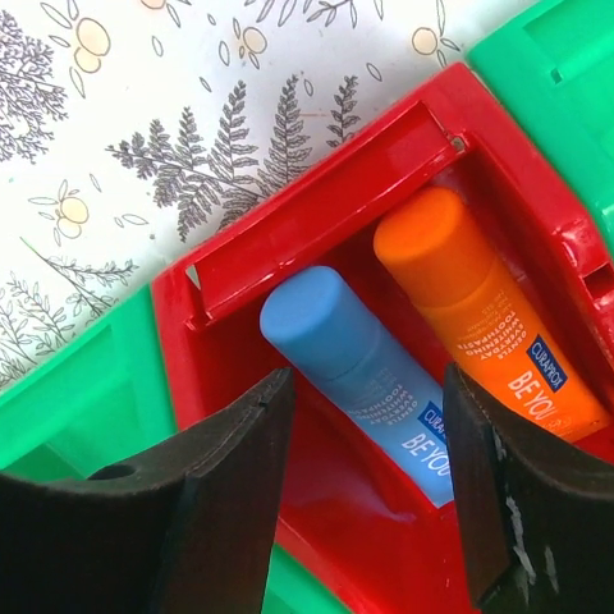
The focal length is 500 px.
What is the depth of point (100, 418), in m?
0.219
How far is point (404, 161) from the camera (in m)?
0.137
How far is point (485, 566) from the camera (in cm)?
9.4
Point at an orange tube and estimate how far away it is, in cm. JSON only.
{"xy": [432, 248], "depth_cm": 13.2}
